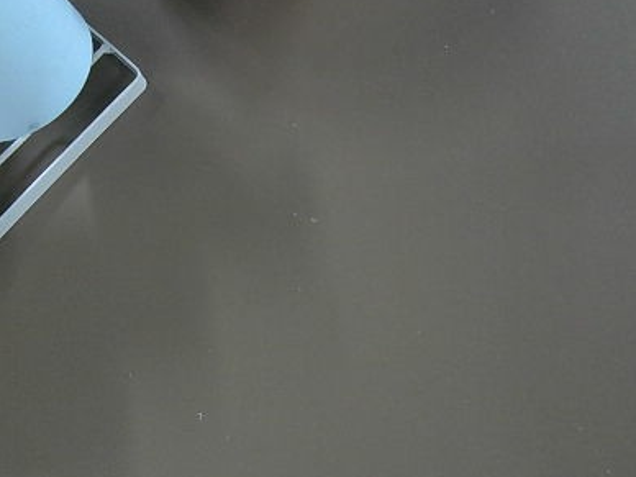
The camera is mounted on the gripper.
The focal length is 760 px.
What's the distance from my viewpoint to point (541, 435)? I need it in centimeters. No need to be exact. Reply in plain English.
The depth is 36 centimeters.
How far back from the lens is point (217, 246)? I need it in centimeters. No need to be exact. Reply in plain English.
About 39 centimeters from the camera.
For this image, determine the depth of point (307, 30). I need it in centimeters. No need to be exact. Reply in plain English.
Roughly 41 centimeters from the viewpoint.
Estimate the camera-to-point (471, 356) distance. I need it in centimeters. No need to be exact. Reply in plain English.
It's 37 centimeters away.
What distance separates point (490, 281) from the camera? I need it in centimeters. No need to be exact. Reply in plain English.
Around 38 centimeters.
